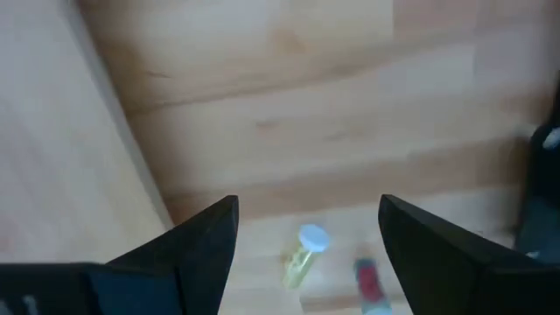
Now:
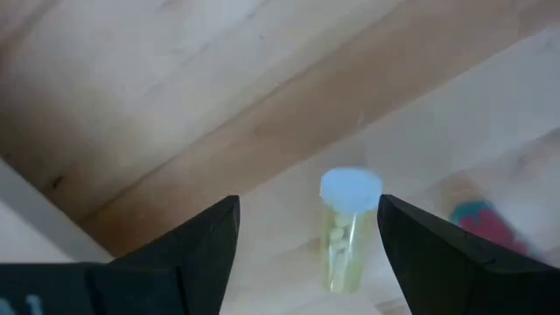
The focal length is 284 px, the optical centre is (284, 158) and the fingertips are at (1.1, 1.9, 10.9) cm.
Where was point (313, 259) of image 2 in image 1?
[278, 265]
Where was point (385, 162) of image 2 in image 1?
[333, 229]
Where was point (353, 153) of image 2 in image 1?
[319, 220]
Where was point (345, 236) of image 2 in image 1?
[299, 258]
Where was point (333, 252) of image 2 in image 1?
[291, 265]
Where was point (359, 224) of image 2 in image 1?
[311, 256]
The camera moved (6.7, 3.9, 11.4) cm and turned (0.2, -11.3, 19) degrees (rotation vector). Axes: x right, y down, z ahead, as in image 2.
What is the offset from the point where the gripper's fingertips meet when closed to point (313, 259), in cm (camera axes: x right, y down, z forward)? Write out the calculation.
In image 1: (278, 265)
Lens distortion: small
With the camera's turn undone = (278, 265) rotated by (-0.2, 11.3, -19) degrees = (370, 256)
Shift in x = 370 − 313 = 57 px
Pixels from centre = 370 − 284 = 86 px
Depth = (focal length × move right − pixels from centre × move ahead) / shift = (284 × 6.7 − 86 × 11.4) / 57 = (1902.8 − 980.4) / 57 = 922.4 / 57 = 16.2 cm
Right of the camera = (x − centre x) × depth / focal length = (313 − 284) × 16.2 / 284 = 1.7 cm
Down from the camera = (y − centre y) × depth / focal length = (259 − 158) × 16.2 / 284 = 5.8 cm
From the fingertips = (right, down, depth) − fingertips = (1.7, 5.8, 16.2) − (1.1, 1.9, 10.9) = (0.6, 3.9, 5.3) cm
Is that point where the fingertips would close? no
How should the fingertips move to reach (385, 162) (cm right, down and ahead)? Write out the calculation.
In image 1: (333, 229)
Lens distortion: small
With the camera's turn undone = (333, 229) rotated by (-0.2, 11.3, -19) degrees = (415, 204)
Shift in y = 204 − 162 = 42 px
Pixels from centre = 204 − 158 = 46 px
Depth = (focal length × move down − pixels from centre × move ahead) / shift = (284 × 3.9 − 46 × 11.4) / 42 = (1107.6 − 524.4) / 42 = 583.2 / 42 = 13.9 cm
Right of the camera = (x − centre x) × depth / focal length = (385 − 284) × 13.9 / 284 = 4.9 cm
Down from the camera = (y − centre y) × depth / focal length = (162 − 158) × 13.9 / 284 = 0.2 cm
From the fingertips = (right, down, depth) − fingertips = (4.9, 0.2, 13.9) − (1.1, 1.9, 10.9) = (3.8, -1.7, 3.0) cm
Is that point where the fingertips would close? no
